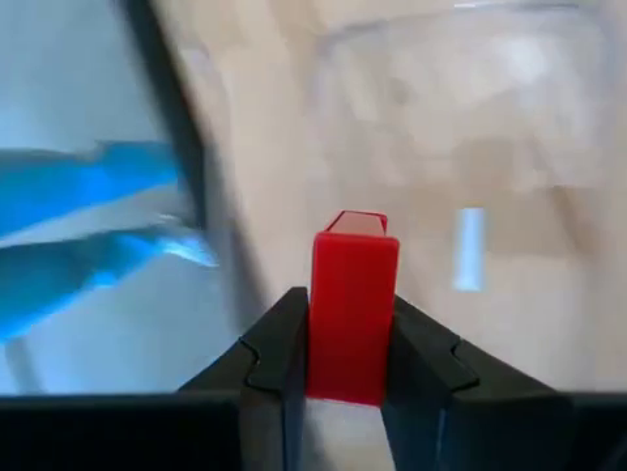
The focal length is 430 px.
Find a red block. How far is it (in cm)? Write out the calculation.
Pixel: (357, 253)
Opposite edges: (310, 303), (392, 310)
Size in the image = √((392 - 310)² + (310 - 303)²) = 82 px
Real size ≈ 1.6 cm
Depth = focal length × real size / size in the image = 430 × 1.6 / 82 = 8.4 cm
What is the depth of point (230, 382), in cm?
6.0
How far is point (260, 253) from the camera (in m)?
0.271
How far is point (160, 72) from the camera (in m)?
0.277
